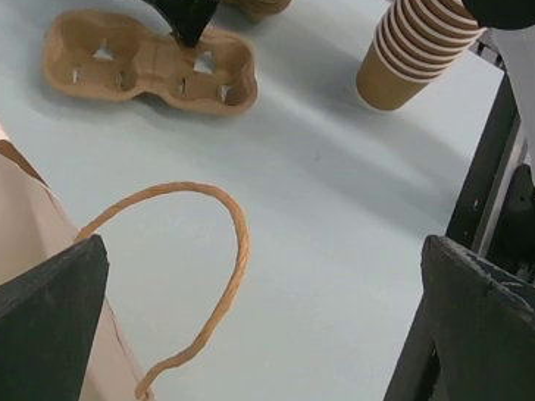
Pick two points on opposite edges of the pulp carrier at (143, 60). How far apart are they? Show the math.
True size ≈ 21.5 cm
Edge pixels: (42, 47), (255, 76)
Size in the image = √((255 - 42)² + (76 - 47)²) = 215 px
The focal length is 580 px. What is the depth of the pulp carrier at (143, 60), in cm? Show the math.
Distance from the camera = focal length × true size / size in the image = 580 × 21.5 / 215 = 58.0 cm
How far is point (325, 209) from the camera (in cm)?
60.7
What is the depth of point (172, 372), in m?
0.501
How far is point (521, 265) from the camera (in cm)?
62.3
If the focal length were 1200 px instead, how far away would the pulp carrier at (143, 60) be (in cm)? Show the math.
Distance from the camera = focal length × true size / size in the image = 1200 × 21.5 / 215 = 120.0 cm
